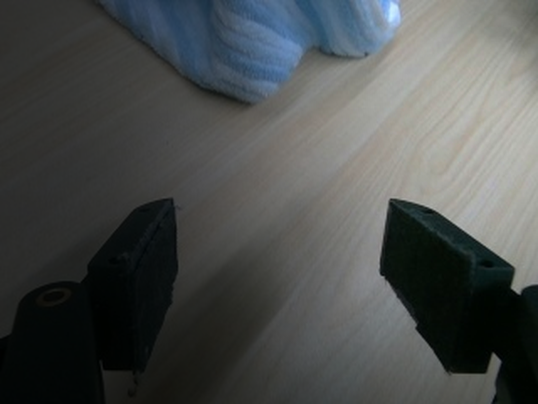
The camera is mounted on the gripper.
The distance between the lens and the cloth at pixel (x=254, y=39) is 13.8 cm.
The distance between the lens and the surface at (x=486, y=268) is 7.0 cm.
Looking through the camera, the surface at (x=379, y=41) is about 18.6 cm away.
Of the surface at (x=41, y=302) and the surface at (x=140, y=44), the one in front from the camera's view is the surface at (x=41, y=302).
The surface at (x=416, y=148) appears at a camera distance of 18.7 cm.
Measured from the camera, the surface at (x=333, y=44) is 18.2 cm away.
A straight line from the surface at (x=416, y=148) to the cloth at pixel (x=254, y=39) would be 10.0 cm long.
